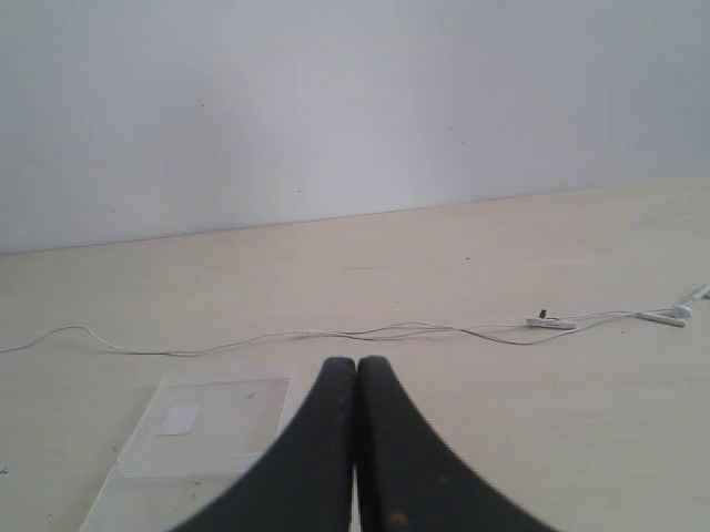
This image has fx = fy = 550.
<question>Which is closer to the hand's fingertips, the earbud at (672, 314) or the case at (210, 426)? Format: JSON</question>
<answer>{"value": "case"}</answer>
